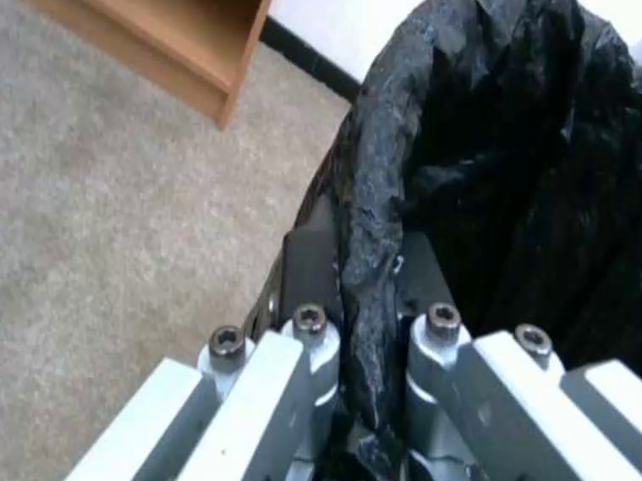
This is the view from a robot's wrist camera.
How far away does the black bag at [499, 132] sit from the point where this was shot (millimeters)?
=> 188
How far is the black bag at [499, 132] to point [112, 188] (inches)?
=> 19.0
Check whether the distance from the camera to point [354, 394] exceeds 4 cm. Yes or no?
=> yes
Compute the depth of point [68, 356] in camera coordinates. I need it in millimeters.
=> 396
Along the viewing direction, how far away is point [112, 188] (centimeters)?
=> 52.0
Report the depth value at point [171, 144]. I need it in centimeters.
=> 61.4
